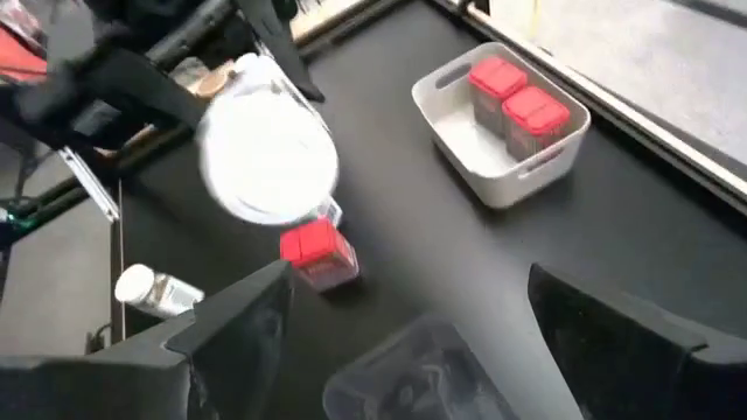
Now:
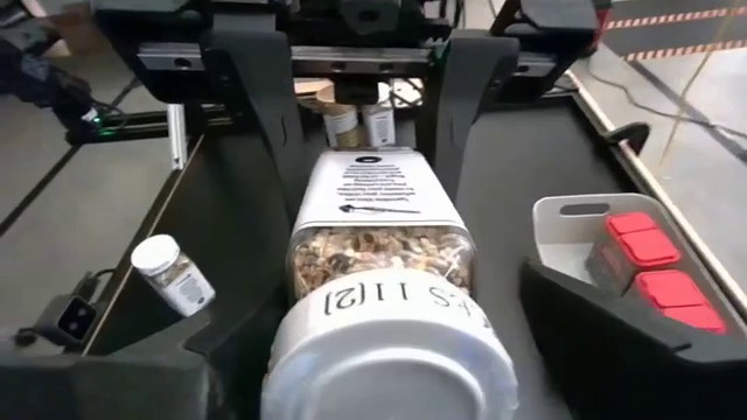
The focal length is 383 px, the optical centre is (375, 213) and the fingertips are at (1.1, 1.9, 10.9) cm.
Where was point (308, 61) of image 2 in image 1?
[164, 54]
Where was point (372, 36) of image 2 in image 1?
[182, 9]
